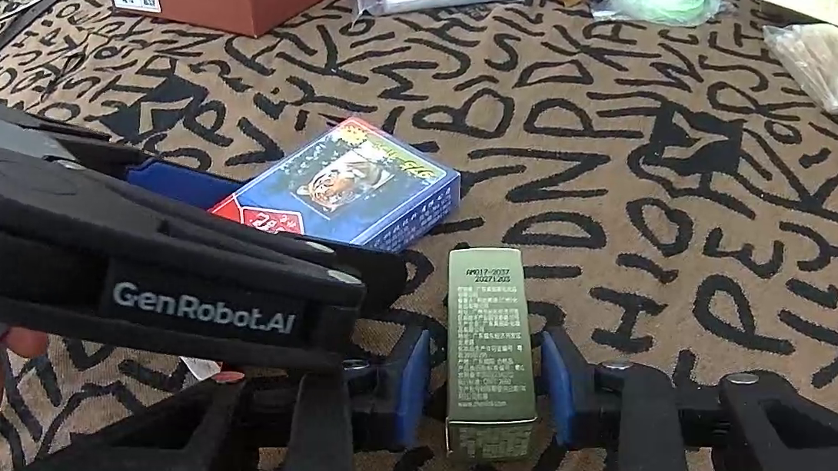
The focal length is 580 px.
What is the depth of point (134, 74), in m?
0.295
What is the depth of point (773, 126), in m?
0.261
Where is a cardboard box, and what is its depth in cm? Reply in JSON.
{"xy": [491, 389], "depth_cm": 12.5}
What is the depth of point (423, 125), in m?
0.261
